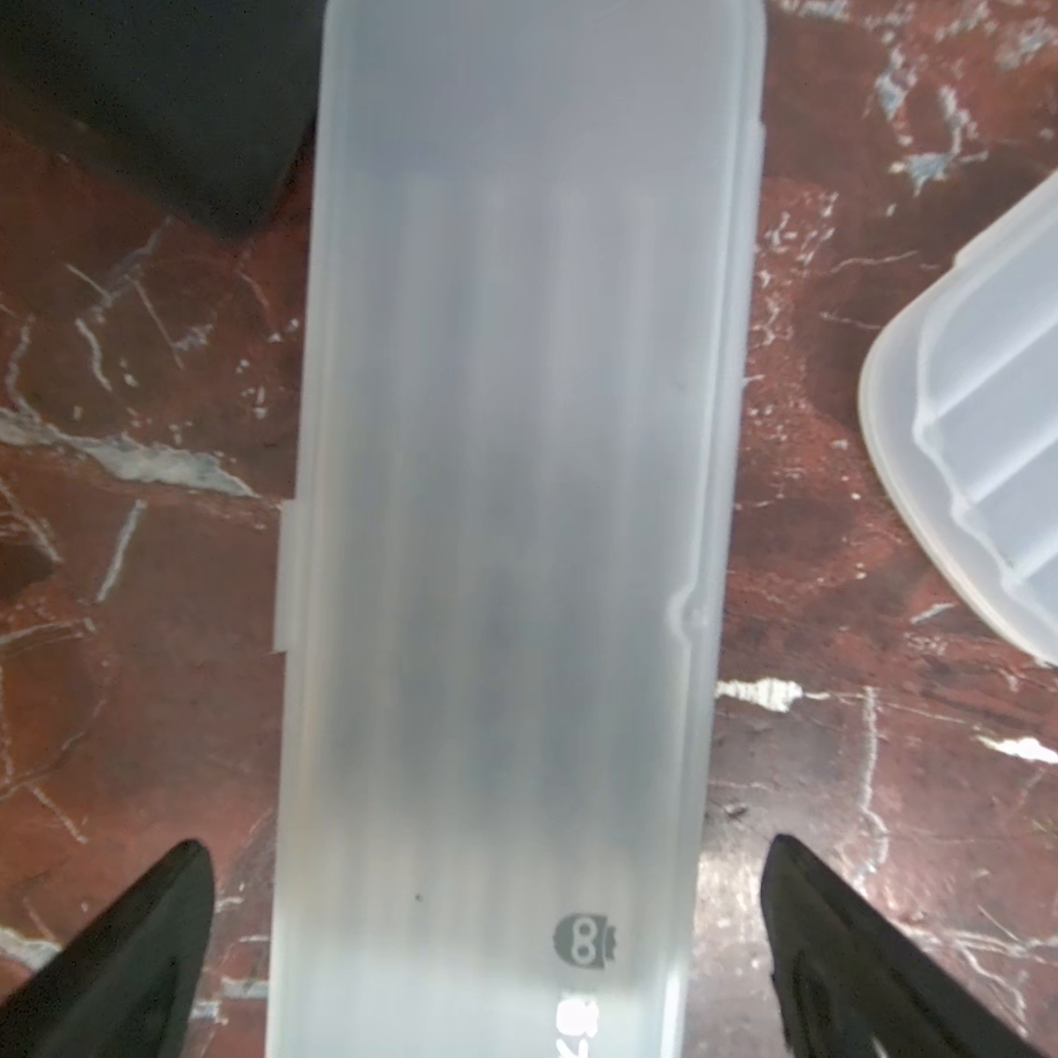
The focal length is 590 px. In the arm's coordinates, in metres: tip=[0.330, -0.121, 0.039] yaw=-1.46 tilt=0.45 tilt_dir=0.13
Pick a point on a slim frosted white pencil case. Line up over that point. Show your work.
Slim frosted white pencil case: at (519, 459)
Where the gripper would land: (485, 829)
Gap right in the picture: about 0.006 m
Gap up in the picture: about 0.062 m
Picture right, in the arm's axes = (cos(yaw), sin(yaw)) = (cos(-1.46), sin(-1.46)) = (0.111, -0.994)
Picture up, in the arm's axes = (-sin(yaw), cos(yaw)) = (0.994, 0.111)
Move = gap right * picture right + gap up * picture up = 0.006 * (0.111, -0.994) + 0.062 * (0.994, 0.111) = (0.062, 0.001) m
Target = tip + move = (0.330, -0.121) + (0.062, 0.001) = (0.392, -0.120) m
Length of the move = sqrt(0.062^2 + 0.001^2) = 0.062 m
Lined up before the move (within 0.02 m)? 0.062 >= 0.02, so no
